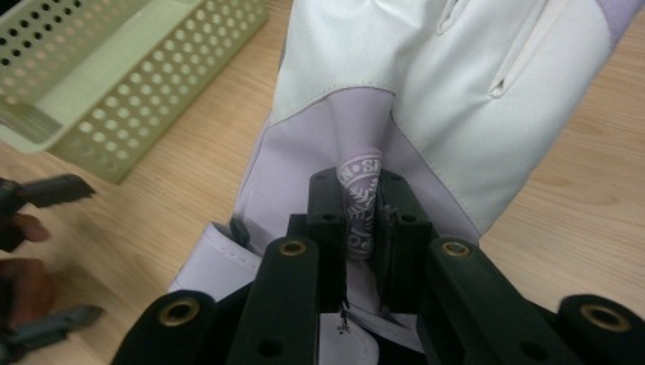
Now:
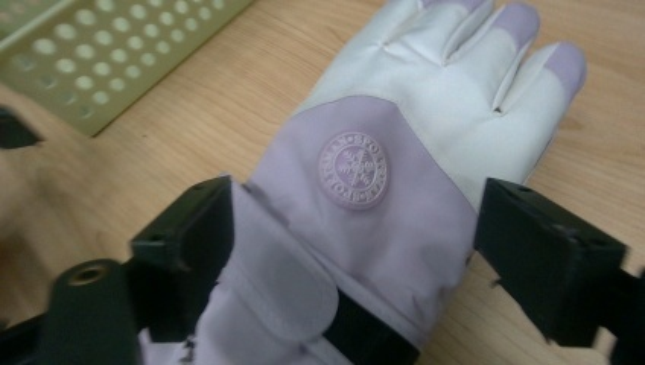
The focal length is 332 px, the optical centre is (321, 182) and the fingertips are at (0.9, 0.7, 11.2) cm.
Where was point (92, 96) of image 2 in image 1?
[116, 155]
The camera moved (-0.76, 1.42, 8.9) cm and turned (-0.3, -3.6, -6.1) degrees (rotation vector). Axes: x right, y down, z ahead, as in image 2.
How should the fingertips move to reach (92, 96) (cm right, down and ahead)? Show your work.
Same point in image 1: (116, 155)
Lens distortion: small
Without the rotation = (116, 155) rotated by (0.3, 3.6, 6.1) degrees = (148, 134)
Shift in x = 148 - 92 = 56 px
Pixels from centre = 148 - 321 = -173 px
Depth = (focal length * move right - pixels from centre * move ahead) / shift = (332 * (-0.76) - (-173) * 8.9) / 56 = (-252.32 - (-1539.7)) / 56 = 1287.38 / 56 = 23.0 cm
Right of the camera ~ -16.1 cm
Down from the camera ~ -6.0 cm
Offset = (right, down, depth) - fingertips = (-16.1, -6.0, 23.0) - (0.9, 0.7, 11.2) = (-17.0, -6.7, 11.8) cm
Between the fingers? no
